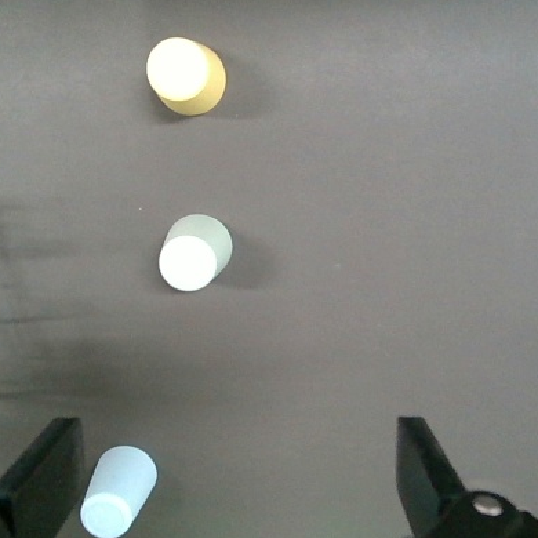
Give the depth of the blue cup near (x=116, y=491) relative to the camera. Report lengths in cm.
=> 58.4 centimetres.
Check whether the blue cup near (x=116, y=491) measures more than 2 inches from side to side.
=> Yes.
